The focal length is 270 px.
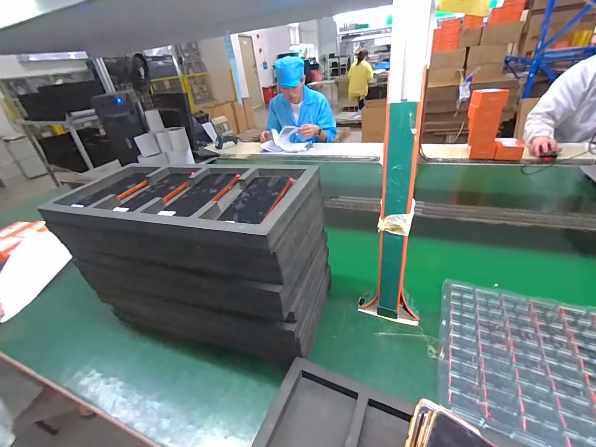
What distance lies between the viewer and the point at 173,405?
1.623ft

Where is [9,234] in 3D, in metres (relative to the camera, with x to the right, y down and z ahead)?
(-1.170, 0.046, 1.114)

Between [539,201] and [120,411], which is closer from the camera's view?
[120,411]

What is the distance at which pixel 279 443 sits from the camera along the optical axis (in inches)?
15.76

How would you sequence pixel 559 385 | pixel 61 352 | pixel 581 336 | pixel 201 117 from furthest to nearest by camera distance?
pixel 201 117, pixel 61 352, pixel 581 336, pixel 559 385

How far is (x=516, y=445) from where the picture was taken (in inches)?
14.60

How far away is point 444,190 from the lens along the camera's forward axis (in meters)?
1.40

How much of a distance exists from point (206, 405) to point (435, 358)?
1.364 ft

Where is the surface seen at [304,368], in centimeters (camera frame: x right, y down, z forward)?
(1.2, 25.4, 48.3)

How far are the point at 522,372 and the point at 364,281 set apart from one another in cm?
32.9

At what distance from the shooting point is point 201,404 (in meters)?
0.49

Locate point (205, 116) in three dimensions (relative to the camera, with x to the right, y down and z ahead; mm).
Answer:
(-805, -935, 2393)

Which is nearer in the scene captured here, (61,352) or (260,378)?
(260,378)

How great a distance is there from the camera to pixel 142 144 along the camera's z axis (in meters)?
1.50

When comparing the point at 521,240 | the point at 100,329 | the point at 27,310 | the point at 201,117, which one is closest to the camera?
the point at 27,310

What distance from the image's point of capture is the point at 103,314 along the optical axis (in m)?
1.04

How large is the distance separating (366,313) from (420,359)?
0.14 m

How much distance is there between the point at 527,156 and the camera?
1.27m

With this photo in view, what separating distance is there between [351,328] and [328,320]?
5.1cm

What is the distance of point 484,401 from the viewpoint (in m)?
0.42

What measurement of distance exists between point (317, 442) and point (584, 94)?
77.06 inches

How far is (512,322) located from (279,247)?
494 millimetres

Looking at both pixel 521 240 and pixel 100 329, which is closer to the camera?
pixel 100 329
